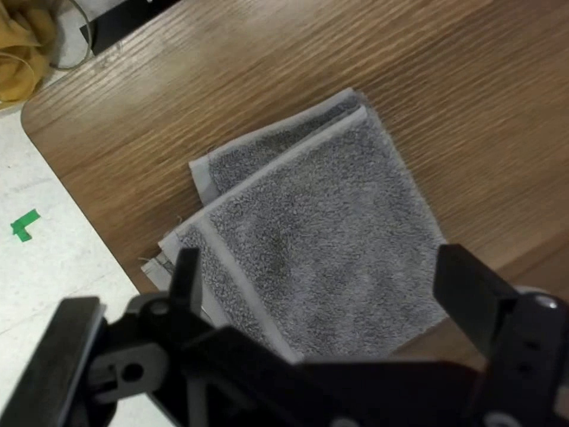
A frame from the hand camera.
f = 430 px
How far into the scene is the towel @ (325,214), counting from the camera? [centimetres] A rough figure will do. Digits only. 30
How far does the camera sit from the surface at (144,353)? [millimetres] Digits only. 107
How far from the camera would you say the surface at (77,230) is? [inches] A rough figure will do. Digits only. 38
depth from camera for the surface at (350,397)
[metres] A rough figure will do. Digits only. 0.08
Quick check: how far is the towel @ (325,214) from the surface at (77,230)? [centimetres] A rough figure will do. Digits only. 84
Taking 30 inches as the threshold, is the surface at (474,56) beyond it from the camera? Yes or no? No
